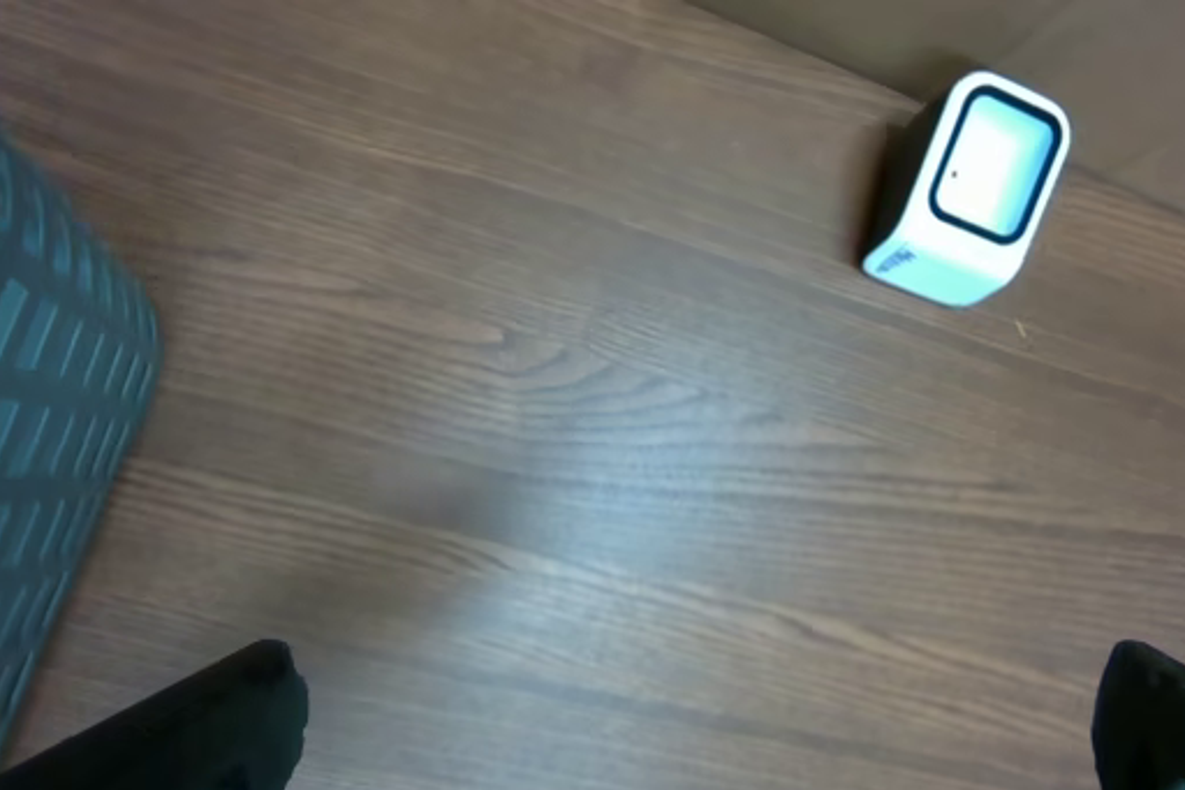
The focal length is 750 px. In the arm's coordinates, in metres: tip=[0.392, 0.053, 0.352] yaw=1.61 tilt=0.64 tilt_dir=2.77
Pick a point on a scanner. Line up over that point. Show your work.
Scanner: pixel (970, 191)
Where the gripper would land: (491, 549)
Gap right in the image ≈ 0.276 m
Gap up in the image ≈ 0.221 m
Image right, in the arm's axes = (cos(yaw), sin(yaw)) = (cos(1.61), sin(1.61)) = (-0.039, 0.999)
Image up, in the arm's axes = (-sin(yaw), cos(yaw)) = (-0.999, -0.039)
Move = gap right * image right + gap up * image up = 0.276 * (-0.039, 0.999) + 0.221 * (-0.999, -0.039) = (-0.232, 0.267) m
Goal = tip + move = (0.392, 0.053) + (-0.232, 0.267) = (0.160, 0.320) m
Distance to move = sqrt((-0.232)^2 + 0.267^2) = 0.354 m
Already lined up (within 0.02 m)? 0.354 >= 0.02, so no
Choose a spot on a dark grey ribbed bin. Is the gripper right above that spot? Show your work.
Dark grey ribbed bin: pixel (19, 464)
Where the gripper would land: (491, 549)
Gap right in the image ≈ -0.172 m
Gap up in the image ≈ 0.037 m
Image right, in the arm's axes = (cos(yaw), sin(yaw)) = (cos(1.61), sin(1.61)) = (-0.039, 0.999)
Image up, in the arm's axes = (-sin(yaw), cos(yaw)) = (-0.999, -0.039)
Move = gap right * image right + gap up * image up = -0.172 * (-0.039, 0.999) + 0.037 * (-0.999, -0.039) = (-0.030, -0.173) m
Goal = tip + move = (0.392, 0.053) + (-0.030, -0.173) = (0.362, -0.120) m
Distance to move = sqrt((-0.030)^2 + (-0.173)^2) = 0.176 m
Lined up (within 0.02 m)? 0.176 >= 0.02, so no
